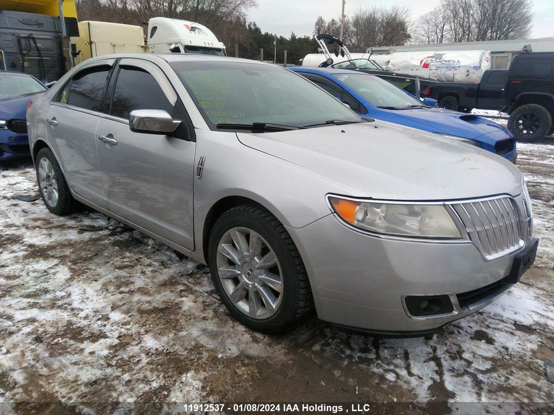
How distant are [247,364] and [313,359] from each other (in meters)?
0.36

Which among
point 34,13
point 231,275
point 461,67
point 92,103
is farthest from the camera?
point 461,67

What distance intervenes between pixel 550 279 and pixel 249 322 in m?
2.41

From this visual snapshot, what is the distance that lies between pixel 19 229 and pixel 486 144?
212 inches

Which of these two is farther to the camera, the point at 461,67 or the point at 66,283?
the point at 461,67

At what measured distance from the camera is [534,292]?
2.85 meters

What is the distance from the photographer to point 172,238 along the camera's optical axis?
2.77 metres

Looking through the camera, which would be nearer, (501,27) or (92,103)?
(92,103)

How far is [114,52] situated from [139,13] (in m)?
21.1

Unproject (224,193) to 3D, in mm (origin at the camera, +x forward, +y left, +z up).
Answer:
(2273, 303, 81)

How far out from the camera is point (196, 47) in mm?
13180

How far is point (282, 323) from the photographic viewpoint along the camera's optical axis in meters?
2.15

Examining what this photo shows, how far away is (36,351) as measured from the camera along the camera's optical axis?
2.15 metres

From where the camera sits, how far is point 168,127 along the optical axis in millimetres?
2486

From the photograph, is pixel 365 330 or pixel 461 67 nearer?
pixel 365 330

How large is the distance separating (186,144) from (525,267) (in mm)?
2106

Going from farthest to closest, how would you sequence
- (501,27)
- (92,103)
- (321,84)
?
(501,27) > (321,84) > (92,103)

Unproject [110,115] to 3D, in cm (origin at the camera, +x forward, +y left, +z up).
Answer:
(318, 134, 75)

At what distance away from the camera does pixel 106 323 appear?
7.91ft

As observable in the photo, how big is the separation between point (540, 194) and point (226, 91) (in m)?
4.78

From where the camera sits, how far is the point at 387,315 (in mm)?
1873

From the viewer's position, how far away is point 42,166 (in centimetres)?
420

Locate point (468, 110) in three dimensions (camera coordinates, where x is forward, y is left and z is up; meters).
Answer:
(13.23, -6.43, 3.27)
